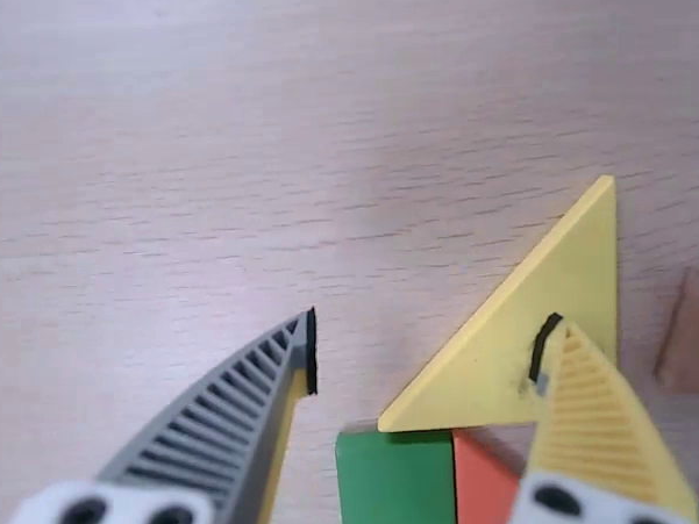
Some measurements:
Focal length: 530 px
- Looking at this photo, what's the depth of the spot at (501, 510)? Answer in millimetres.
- Close to 156 mm.
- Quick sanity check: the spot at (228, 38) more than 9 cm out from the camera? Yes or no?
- Yes
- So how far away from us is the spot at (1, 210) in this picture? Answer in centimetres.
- Depth: 14.4 cm.
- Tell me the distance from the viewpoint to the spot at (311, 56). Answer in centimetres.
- I'd say 12.9 cm.
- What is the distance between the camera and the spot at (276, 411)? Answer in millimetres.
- Somewhere near 97 mm.
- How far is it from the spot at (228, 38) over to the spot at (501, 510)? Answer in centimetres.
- 14.9 cm or so.
